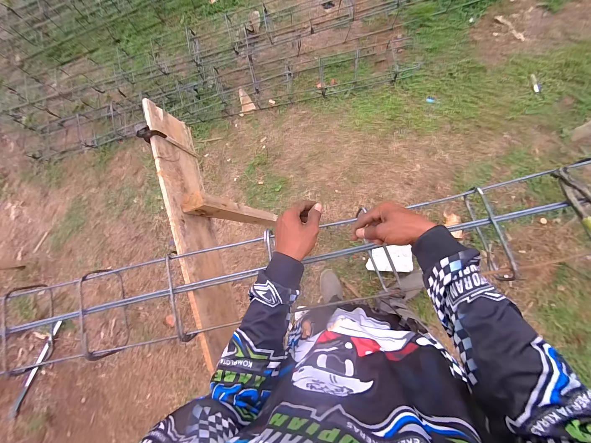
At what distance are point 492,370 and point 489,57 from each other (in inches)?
62.21

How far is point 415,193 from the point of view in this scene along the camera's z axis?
1.276 metres

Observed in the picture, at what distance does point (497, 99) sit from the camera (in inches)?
49.10

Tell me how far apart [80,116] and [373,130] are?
5.440 ft

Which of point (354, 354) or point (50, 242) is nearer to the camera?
point (354, 354)

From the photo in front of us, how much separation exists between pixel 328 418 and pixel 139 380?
1539 mm

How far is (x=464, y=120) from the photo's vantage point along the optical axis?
1264mm

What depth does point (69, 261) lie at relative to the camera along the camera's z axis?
4.827 feet

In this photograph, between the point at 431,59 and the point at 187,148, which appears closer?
the point at 187,148

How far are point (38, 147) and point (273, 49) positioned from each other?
1.532m

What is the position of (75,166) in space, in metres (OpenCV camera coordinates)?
(-1.330, -0.331, 1.531)

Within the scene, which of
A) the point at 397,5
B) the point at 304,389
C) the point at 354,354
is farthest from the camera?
the point at 397,5

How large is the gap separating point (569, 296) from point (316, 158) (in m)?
1.329

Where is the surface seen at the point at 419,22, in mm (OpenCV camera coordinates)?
(649, -1041, 1322)

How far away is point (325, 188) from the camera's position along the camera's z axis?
1.353 meters

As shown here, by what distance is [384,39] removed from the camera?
135.8cm

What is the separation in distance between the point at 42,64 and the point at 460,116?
8.269 feet

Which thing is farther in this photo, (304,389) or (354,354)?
(354,354)

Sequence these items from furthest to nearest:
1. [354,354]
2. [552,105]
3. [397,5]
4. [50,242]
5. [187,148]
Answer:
[50,242]
[397,5]
[552,105]
[187,148]
[354,354]

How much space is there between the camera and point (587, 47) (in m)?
1.203

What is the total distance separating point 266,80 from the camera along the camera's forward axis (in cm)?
140.1

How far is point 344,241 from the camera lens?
1.270 metres

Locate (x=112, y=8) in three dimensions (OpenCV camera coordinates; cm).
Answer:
(-109.7, -127.5, 151.4)
